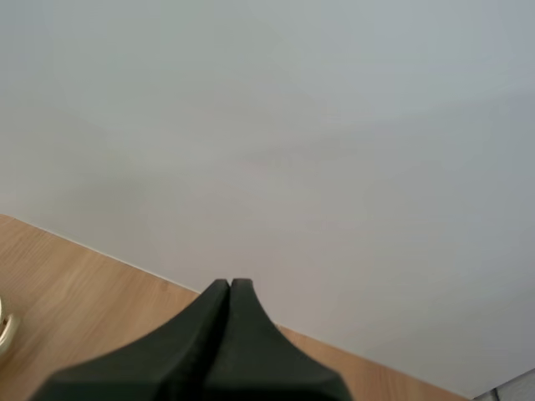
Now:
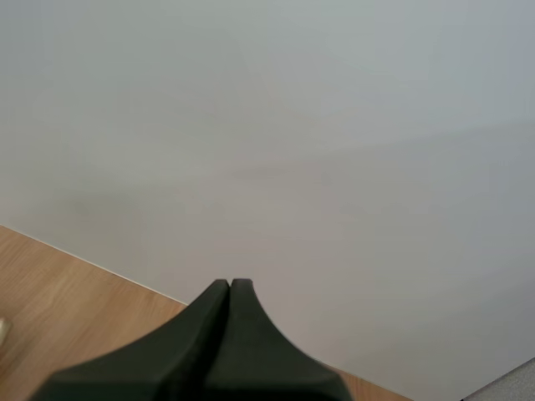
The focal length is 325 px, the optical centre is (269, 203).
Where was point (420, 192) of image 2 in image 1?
[451, 169]
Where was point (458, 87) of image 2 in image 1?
[500, 41]
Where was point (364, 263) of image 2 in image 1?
[387, 248]
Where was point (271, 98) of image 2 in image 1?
[278, 68]
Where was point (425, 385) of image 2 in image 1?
[454, 374]
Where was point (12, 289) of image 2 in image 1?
[26, 282]
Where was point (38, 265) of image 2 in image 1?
[50, 257]
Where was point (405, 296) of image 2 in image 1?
[432, 283]
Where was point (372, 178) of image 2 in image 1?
[395, 155]
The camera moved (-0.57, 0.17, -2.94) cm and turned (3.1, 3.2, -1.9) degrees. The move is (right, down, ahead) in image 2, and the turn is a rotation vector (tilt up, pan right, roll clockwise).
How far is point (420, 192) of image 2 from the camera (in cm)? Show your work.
In image 1: (451, 169)
Lens distortion: small
With the camera's turn undone = (451, 169) rotated by (-3.1, -3.2, 1.9) degrees = (428, 193)
Shift in x = 428 - 420 = 8 px, too small to triangulate
Depth ≈ 33.7 cm
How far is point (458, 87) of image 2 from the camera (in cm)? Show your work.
In image 1: (500, 41)
Lens distortion: small
With the camera's turn undone = (500, 41) rotated by (-3.1, -3.2, 1.9) degrees = (473, 75)
Shift in x = 473 - 458 = 15 px
Pixels from centre = 473 - 269 = 204 px
Depth = (focal length · move right - pixels from centre · move ahead) / shift = (325 · (-0.57) - 204 · (-2.94)) / 15 = (-185.25 - (-599.76)) / 15 = 414.51 / 15 = 27.6 cm
